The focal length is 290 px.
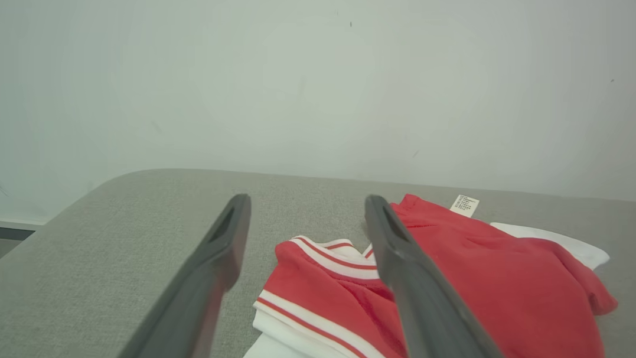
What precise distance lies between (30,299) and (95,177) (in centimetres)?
52.4

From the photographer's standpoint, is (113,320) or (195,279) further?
(113,320)

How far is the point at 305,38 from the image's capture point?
56.3 centimetres

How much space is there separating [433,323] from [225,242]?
0.057 meters

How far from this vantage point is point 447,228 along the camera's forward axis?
0.292 m

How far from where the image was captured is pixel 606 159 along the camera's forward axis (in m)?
0.692

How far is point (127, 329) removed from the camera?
20.3 cm

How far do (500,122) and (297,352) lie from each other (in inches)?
25.84

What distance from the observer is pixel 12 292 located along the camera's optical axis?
8.73 inches

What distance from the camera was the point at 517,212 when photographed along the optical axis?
0.427 m

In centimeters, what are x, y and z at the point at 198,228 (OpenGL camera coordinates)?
(-13.9, -5.8, -31.9)

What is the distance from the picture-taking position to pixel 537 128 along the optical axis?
0.654 m

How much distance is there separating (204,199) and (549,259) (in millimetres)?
371

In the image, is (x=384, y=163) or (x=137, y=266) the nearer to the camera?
(x=137, y=266)

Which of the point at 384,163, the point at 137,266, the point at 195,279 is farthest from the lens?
the point at 384,163

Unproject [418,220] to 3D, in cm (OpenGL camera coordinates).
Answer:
(11.0, -4.5, -31.6)

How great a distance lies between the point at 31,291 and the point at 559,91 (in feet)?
3.006

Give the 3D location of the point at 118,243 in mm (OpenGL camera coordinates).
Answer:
(-219, -70, -289)

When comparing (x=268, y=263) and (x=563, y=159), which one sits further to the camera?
(x=563, y=159)

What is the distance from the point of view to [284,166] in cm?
66.3

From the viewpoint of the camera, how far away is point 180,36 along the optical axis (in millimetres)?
545

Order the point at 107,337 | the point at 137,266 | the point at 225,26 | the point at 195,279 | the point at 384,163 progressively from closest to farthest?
the point at 195,279 → the point at 107,337 → the point at 137,266 → the point at 225,26 → the point at 384,163

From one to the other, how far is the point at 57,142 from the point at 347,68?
2.222 ft
